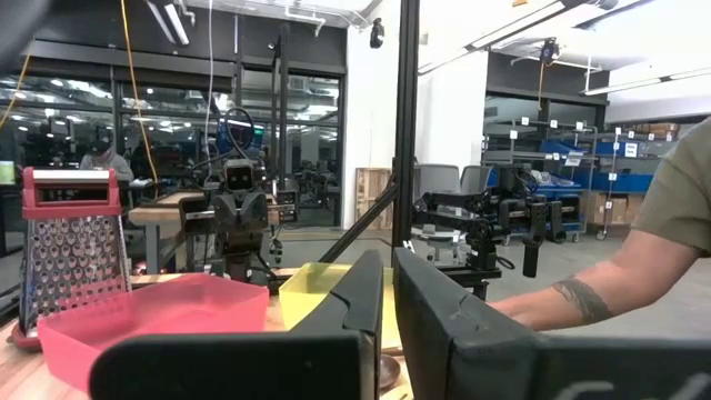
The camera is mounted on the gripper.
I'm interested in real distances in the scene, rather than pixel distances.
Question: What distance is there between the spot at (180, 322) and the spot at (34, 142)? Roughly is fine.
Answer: 465 centimeters.

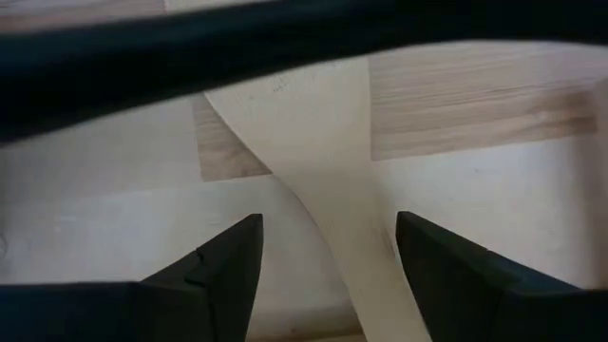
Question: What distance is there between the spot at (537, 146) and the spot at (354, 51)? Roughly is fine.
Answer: 8 centimeters.

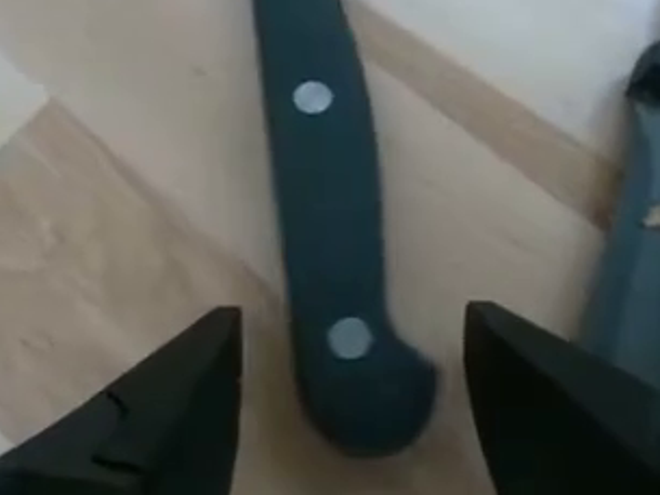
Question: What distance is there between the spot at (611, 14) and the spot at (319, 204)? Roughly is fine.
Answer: 7 centimeters.

